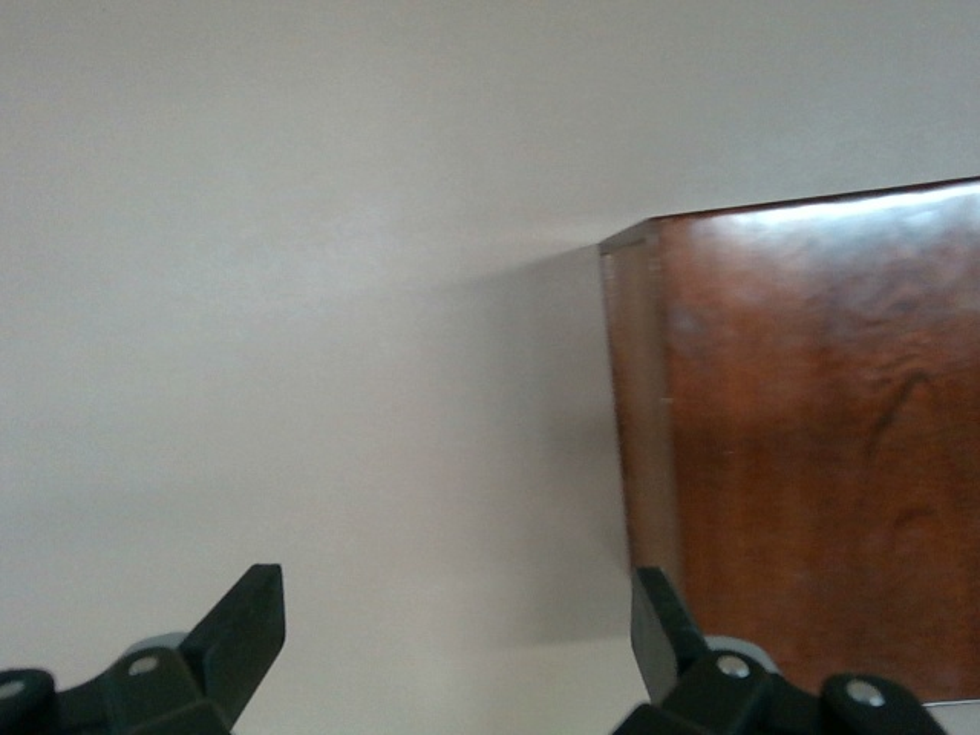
**Give the end-effector-frame move to the brown table cover at (x=827, y=429), all three parts.**
Right: 0.221 m / up: 0.009 m / forward: 0.211 m

